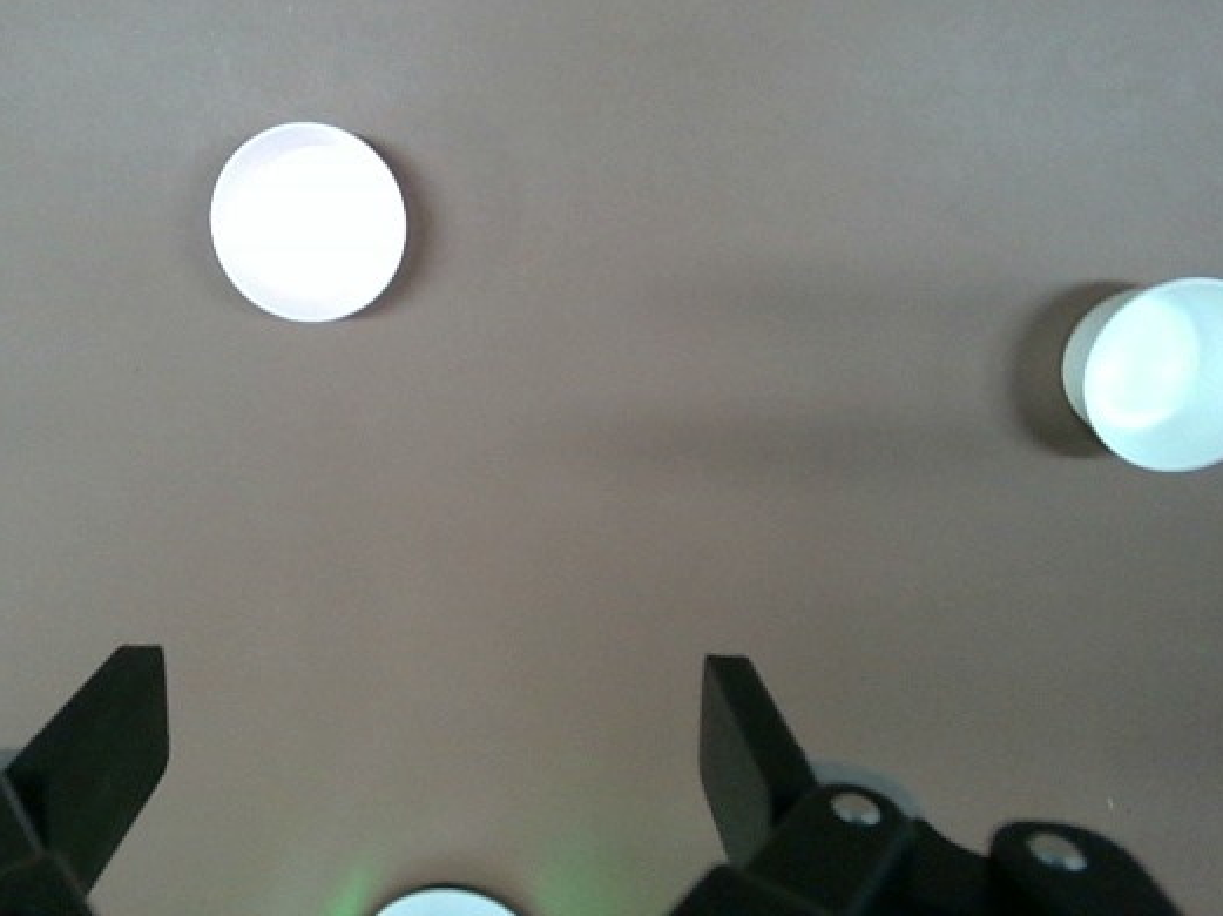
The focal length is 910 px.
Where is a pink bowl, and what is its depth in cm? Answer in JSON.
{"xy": [303, 224], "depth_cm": 59.0}
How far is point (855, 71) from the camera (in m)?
0.56
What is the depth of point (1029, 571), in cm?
61.9
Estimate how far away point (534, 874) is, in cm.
67.8
